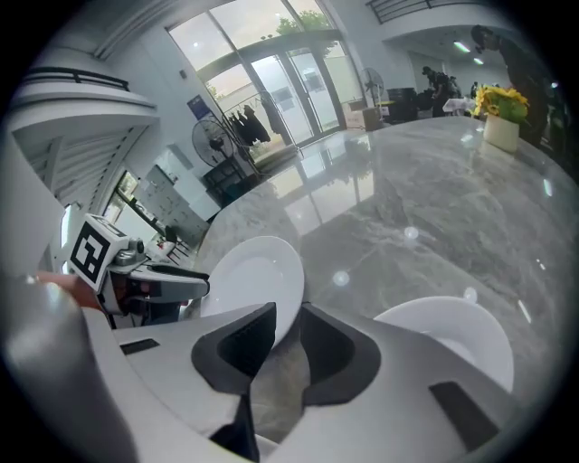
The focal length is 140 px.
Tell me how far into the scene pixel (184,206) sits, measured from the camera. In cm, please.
About 224.4 cm

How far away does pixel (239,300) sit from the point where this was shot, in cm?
About 15.3 cm

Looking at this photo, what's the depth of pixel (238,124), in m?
About 2.103 m

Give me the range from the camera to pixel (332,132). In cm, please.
About 304.2 cm

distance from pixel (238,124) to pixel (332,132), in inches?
About 94.4 in

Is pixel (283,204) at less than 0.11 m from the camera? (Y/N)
N

